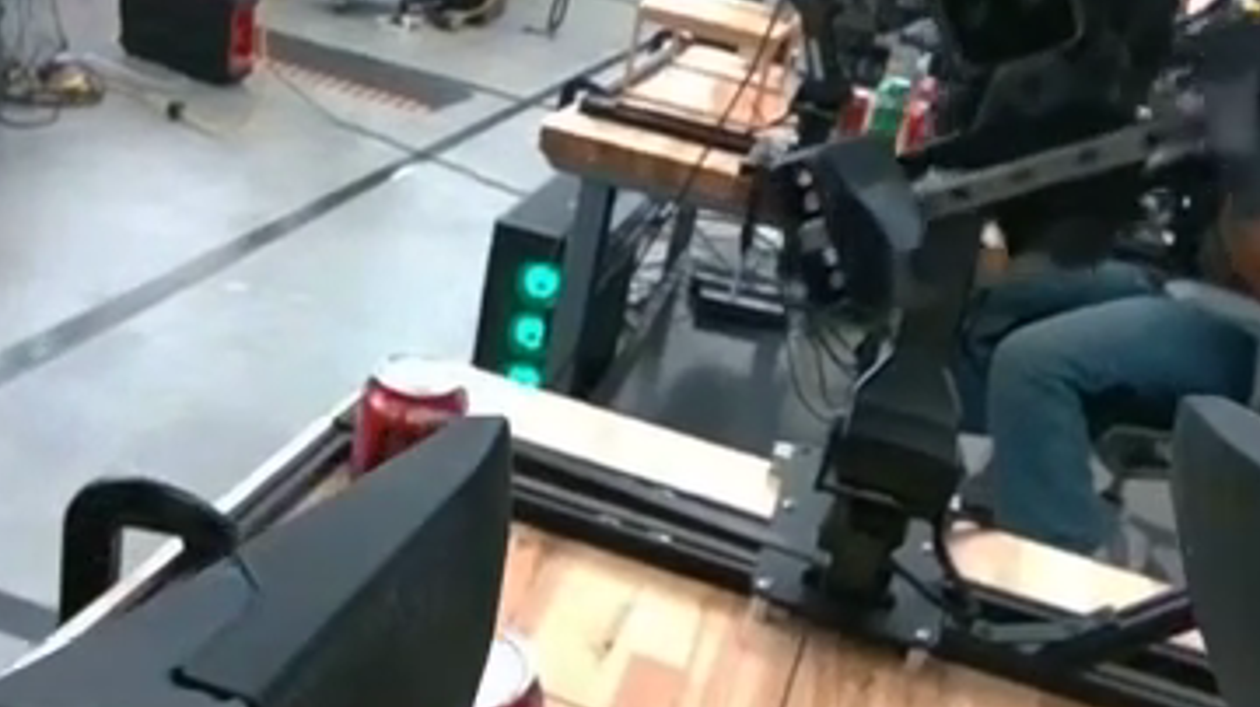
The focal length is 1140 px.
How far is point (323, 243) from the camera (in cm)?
330.7
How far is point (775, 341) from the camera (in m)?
2.87
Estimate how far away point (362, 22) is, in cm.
561.9
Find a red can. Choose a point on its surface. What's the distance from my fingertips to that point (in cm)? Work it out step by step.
Where the fingertips would meet: at (812, 470), depth ≈ 11.0 cm
Red can: at (414, 397), depth ≈ 68.1 cm
Ahead = object depth - fingertip depth = 68.1 - 11.0 = 57.1 cm
Right of the fingertips ≈ -18.6 cm
Down from the fingertips ≈ 5.6 cm
Straight-line distance = √(ahead² + right² + down²) = √(57.1² + (-18.6)² + 5.6²) = 60.3 cm
